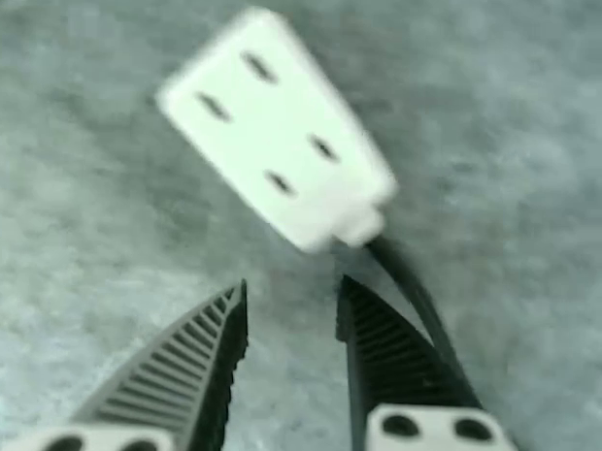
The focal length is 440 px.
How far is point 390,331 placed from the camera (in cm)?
9.7

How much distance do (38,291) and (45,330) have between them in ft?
0.04

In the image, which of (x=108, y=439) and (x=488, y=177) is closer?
(x=108, y=439)

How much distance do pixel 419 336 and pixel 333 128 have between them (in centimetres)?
4.9

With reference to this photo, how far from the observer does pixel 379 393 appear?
0.266 ft

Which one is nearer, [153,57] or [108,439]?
[108,439]

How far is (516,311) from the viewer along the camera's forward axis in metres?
0.13

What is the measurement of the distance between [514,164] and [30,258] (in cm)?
12.6

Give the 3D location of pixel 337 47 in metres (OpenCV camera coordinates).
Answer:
(0.008, -0.038, 0.095)

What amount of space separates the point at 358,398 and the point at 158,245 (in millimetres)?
65

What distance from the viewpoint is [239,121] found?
9.2cm

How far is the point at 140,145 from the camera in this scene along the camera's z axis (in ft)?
0.35

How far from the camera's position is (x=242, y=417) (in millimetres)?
143

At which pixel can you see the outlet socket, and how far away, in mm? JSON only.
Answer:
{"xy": [277, 165], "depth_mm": 96}

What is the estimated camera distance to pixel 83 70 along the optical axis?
0.10 metres

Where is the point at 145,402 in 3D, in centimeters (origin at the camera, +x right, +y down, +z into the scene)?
(-2.8, 3.2, 8.0)

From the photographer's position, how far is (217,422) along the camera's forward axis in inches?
3.52
